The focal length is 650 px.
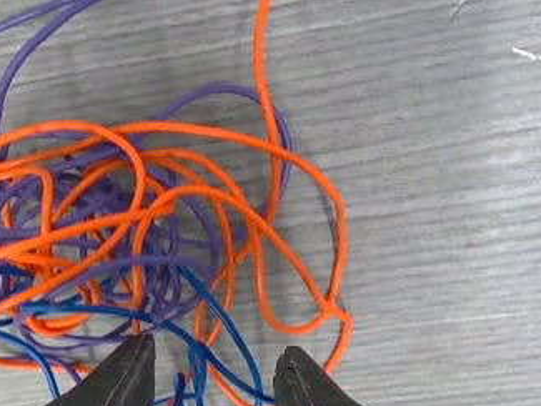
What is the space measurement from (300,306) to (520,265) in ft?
0.182

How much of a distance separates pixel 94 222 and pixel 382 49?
3.00 inches

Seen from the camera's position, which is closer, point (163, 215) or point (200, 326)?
point (163, 215)

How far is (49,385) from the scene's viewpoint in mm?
174

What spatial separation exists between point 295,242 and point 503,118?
0.057 meters

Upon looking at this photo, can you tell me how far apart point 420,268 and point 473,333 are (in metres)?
0.023

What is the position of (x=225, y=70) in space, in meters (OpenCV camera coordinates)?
(-0.011, -0.031, 0.158)

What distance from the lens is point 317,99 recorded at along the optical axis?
15.9 centimetres

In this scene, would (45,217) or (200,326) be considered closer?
(45,217)

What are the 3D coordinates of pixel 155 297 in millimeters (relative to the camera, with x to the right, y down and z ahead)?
(-28, 23, 157)

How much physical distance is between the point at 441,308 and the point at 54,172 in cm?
10.2

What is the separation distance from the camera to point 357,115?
0.522ft

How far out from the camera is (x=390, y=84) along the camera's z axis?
157 mm

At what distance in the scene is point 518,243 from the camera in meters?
0.165

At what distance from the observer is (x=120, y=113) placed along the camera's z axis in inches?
6.31

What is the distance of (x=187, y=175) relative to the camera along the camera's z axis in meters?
0.159

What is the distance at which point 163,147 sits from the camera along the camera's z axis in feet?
0.527

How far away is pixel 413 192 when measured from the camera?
0.534 feet

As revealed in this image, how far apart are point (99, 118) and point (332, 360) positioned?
86 millimetres

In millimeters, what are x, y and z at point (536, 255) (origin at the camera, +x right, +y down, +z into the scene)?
(66, 13, 165)
